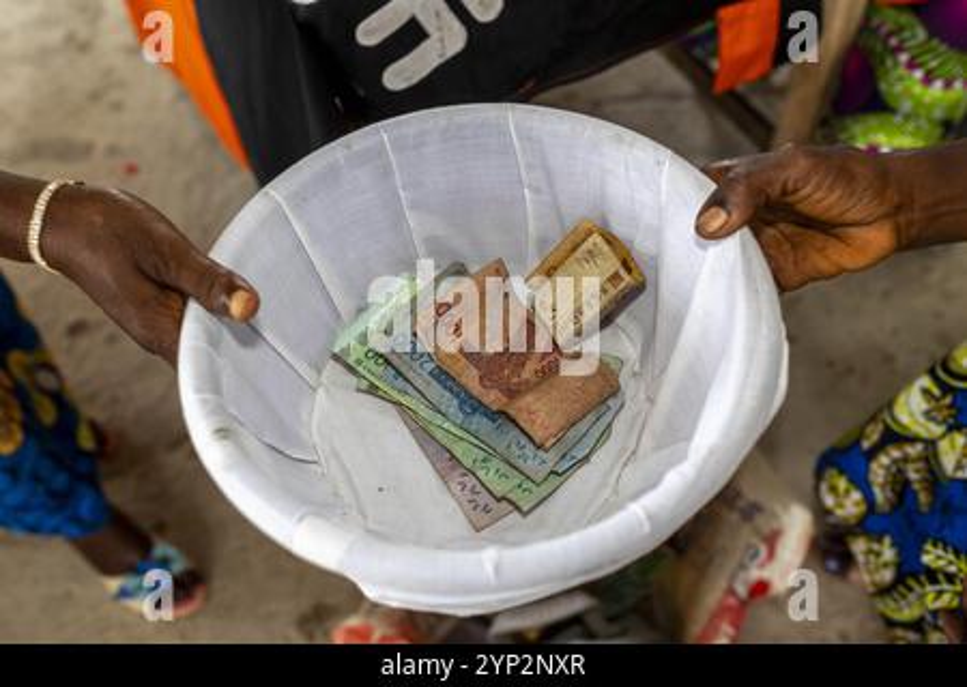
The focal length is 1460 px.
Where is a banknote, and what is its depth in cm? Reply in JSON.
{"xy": [491, 419], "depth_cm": 105.3}
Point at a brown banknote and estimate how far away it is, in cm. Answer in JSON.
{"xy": [510, 357], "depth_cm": 104.6}
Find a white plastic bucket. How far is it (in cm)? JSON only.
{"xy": [478, 217], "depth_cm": 108.9}
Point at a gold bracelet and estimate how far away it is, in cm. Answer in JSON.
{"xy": [39, 222], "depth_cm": 103.4}
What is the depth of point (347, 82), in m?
1.18
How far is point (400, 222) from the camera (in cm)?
107.8
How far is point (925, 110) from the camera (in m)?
1.47
